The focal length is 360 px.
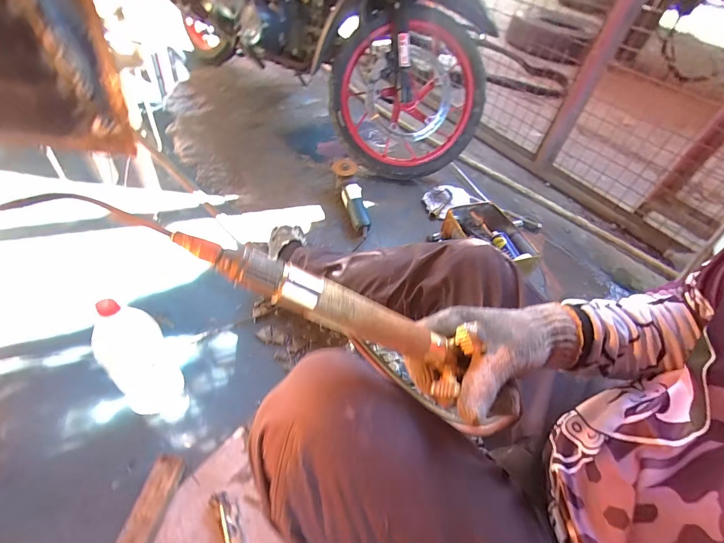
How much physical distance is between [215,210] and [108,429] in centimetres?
65.6

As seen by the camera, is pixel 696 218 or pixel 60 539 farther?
pixel 696 218

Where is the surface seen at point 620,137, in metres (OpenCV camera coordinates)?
(0.940, -0.487, 1.321)

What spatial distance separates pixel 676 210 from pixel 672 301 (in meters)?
1.191

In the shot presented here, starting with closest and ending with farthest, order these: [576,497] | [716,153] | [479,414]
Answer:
[479,414] → [576,497] → [716,153]

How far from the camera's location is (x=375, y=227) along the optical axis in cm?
113.2

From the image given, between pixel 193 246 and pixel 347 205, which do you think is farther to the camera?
pixel 347 205

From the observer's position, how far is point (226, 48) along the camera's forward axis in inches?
65.04

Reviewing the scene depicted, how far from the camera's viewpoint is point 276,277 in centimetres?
23.4

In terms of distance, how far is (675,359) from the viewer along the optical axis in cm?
35.7

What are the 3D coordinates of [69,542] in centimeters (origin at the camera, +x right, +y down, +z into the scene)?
(-45.4, 42.1, 56.3)

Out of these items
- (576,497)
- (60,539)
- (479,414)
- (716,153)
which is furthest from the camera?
(716,153)

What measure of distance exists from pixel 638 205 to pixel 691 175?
165mm

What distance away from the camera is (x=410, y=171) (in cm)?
136.5

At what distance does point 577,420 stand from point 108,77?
606 mm

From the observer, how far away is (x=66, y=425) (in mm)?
690

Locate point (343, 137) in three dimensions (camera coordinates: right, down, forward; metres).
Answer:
(-0.067, -0.477, 1.295)

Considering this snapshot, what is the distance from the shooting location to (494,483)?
0.995 ft

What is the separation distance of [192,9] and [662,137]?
2.036 meters

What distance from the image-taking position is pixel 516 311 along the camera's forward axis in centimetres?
34.6

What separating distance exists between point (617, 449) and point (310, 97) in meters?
1.860

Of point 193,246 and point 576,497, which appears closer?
point 193,246

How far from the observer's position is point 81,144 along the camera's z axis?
0.408 m
